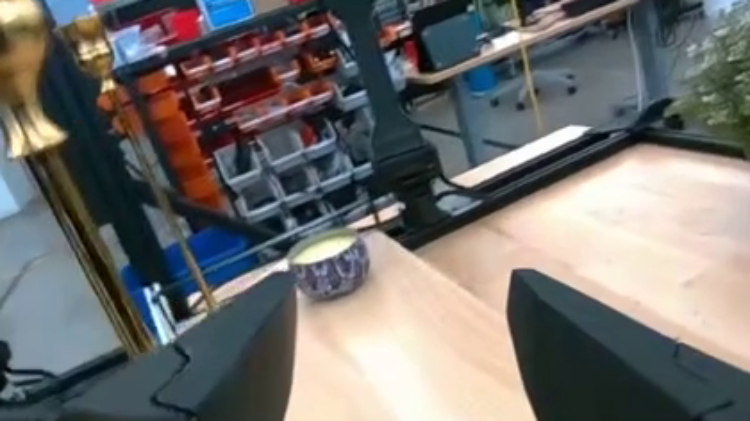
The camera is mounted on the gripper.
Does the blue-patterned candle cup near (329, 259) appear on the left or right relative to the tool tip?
left
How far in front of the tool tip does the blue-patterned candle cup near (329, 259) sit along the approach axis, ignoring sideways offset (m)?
0.285
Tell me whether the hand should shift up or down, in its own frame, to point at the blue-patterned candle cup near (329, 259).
down
